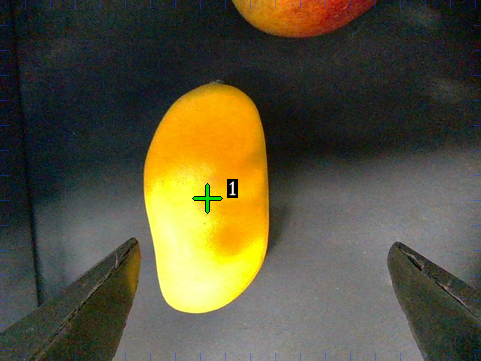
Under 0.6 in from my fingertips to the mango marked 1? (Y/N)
N.
